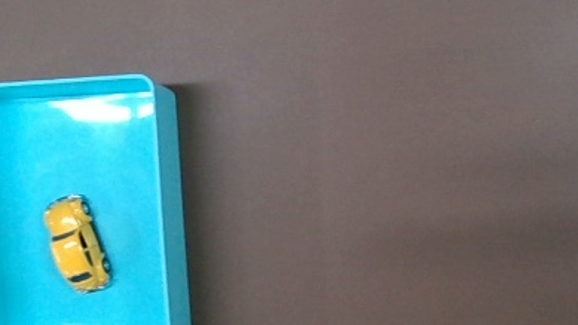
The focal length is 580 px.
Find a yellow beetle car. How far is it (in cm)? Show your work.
Pixel: (79, 247)
Endpoints: (60, 199), (90, 291)
Span in pixels = sqrt((90 - 60)**2 + (291 - 199)**2) = 97 px
Real span ~ 10.9 cm
Depth = focal length * real span / span in pixels = 580 * 10.9 / 97 = 65.2 cm
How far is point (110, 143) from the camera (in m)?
0.66
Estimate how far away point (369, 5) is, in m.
0.62
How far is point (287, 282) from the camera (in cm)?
65.3
